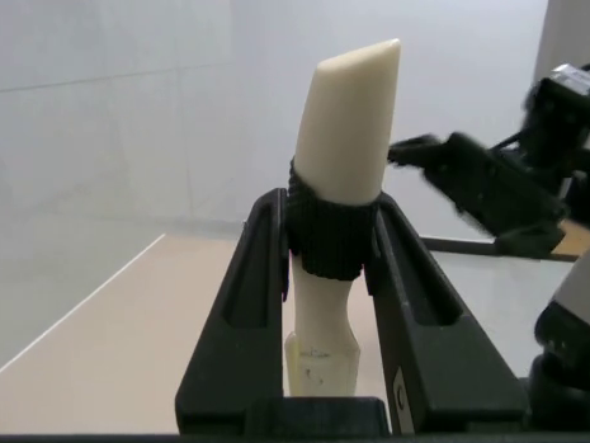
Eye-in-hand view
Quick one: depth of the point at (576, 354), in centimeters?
44.5 centimeters
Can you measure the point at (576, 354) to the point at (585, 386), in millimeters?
48 millimeters
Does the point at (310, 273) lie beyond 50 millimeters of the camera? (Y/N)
Y
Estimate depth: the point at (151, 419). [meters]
0.556 meters
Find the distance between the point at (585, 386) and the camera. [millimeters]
460 millimeters
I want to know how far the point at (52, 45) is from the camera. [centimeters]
75.1 centimeters
